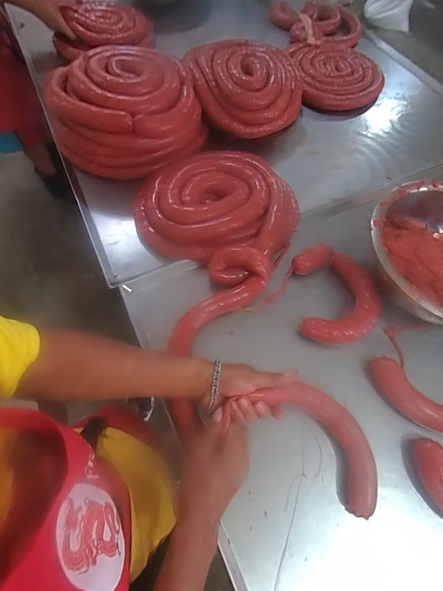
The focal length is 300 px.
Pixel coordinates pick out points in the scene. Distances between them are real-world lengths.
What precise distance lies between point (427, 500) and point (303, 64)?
1.03m

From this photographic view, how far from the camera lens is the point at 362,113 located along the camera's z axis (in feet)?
2.61

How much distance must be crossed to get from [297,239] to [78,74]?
557mm

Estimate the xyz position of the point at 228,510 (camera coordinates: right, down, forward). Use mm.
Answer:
(10, 289, 398)

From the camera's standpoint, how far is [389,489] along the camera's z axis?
0.42 m

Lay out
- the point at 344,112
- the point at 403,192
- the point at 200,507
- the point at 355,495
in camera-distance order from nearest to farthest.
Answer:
the point at 200,507
the point at 355,495
the point at 403,192
the point at 344,112

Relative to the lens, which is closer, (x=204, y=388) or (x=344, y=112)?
(x=204, y=388)

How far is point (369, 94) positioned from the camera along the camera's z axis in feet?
2.62

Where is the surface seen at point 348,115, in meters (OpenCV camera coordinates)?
(0.336, -0.479, 0.786)

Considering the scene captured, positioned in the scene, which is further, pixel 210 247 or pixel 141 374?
pixel 210 247

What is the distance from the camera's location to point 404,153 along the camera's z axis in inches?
30.18

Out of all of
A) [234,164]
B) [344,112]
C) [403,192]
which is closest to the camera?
[403,192]

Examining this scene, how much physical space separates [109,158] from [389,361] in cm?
67.9

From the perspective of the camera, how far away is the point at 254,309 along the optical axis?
54.1cm

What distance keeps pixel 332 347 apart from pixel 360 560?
29.0cm

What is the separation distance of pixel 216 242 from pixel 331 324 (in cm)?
25.2

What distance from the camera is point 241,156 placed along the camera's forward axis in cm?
64.5

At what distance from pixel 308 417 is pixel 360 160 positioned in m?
0.64

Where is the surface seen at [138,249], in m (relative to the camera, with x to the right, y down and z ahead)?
(-0.166, -0.091, 0.591)

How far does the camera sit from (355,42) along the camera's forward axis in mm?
913

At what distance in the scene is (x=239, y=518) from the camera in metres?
0.40

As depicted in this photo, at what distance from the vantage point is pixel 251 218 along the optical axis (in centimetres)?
56.7

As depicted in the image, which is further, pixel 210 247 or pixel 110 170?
pixel 110 170
